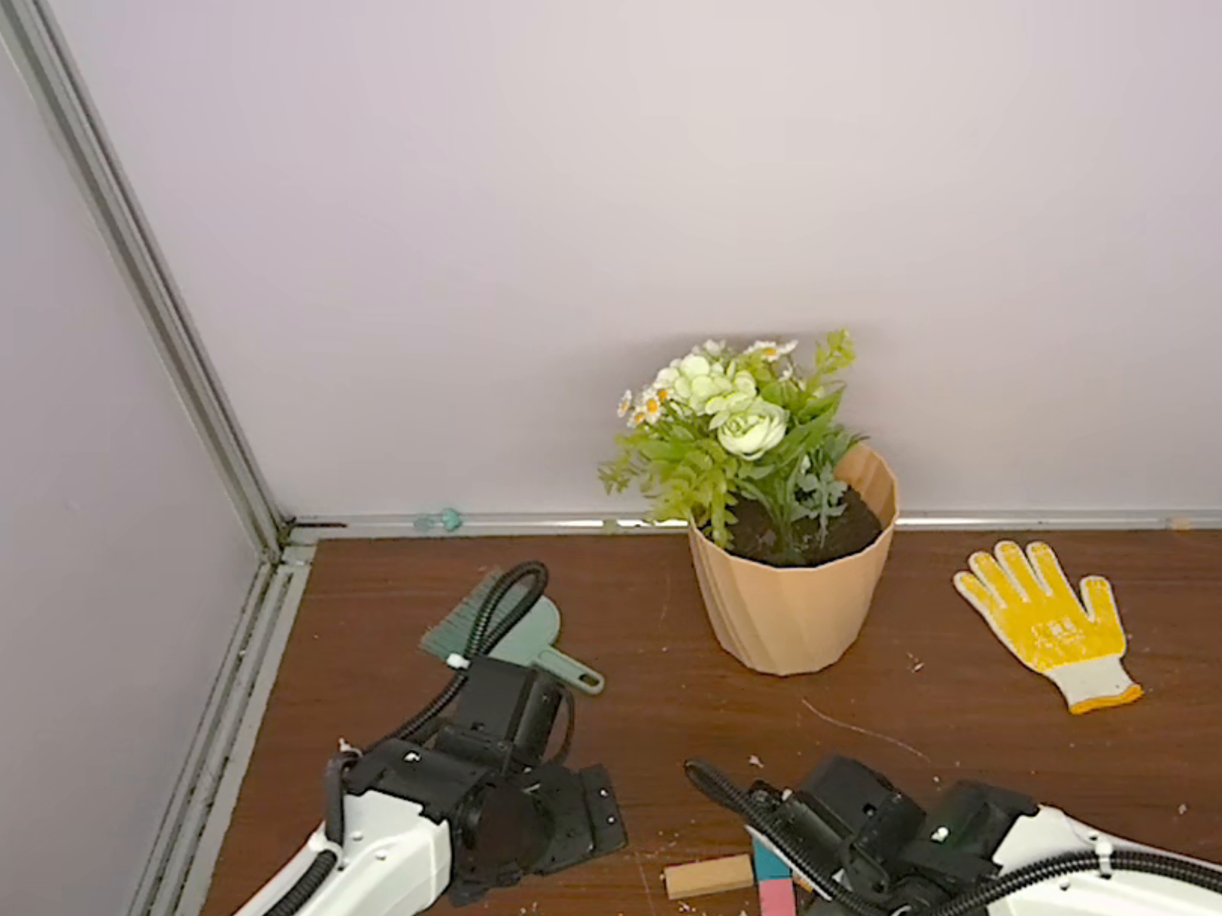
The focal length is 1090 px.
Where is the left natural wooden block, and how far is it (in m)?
(680, 879), 0.945 m
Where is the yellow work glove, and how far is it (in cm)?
(1079, 641), 112.2 cm
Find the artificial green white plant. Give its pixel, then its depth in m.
(763, 458), 0.875 m
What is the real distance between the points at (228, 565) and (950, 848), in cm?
92.2
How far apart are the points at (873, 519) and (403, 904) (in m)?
0.641
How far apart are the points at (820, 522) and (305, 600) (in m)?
0.567
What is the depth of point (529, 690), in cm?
69.7
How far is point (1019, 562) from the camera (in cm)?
119.7
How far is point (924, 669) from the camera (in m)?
1.112
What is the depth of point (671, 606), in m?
1.169
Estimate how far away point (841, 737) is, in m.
1.062
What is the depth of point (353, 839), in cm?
56.2
